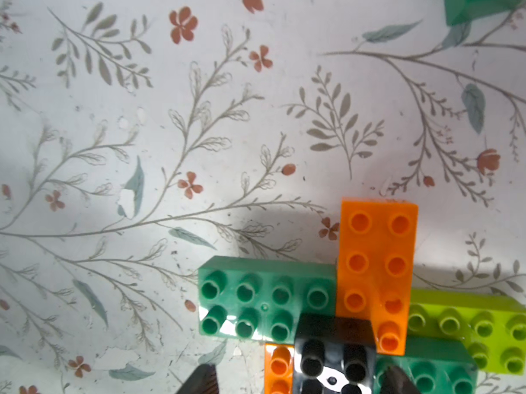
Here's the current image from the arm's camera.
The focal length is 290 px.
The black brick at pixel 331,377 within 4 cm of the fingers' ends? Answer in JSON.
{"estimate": true}
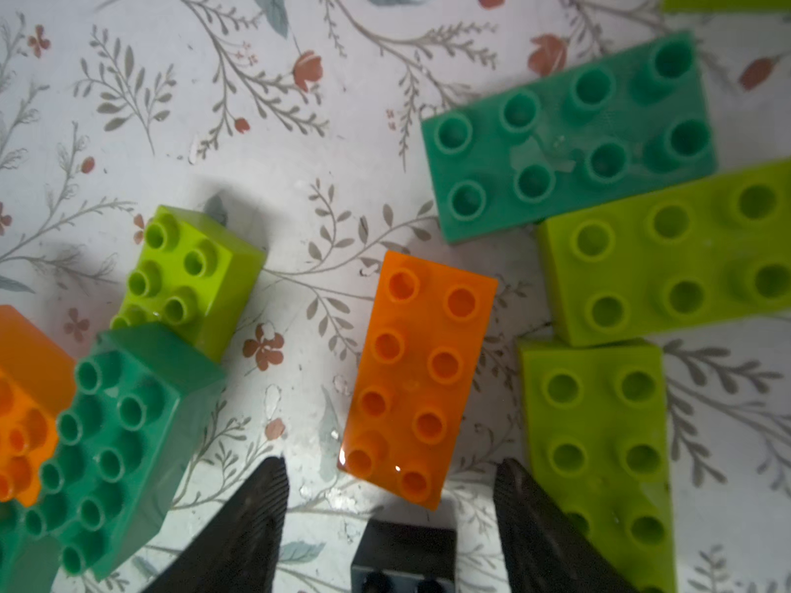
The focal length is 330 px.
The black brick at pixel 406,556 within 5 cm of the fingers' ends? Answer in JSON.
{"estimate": true}
